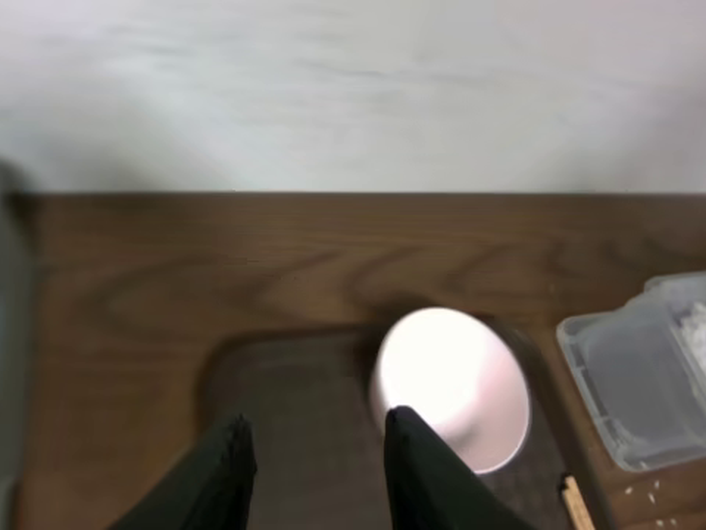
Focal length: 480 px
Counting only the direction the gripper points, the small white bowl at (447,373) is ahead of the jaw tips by 23.4 centimetres.
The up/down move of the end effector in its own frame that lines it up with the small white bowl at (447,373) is 17.3 centimetres down.
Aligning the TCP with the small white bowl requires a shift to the right.
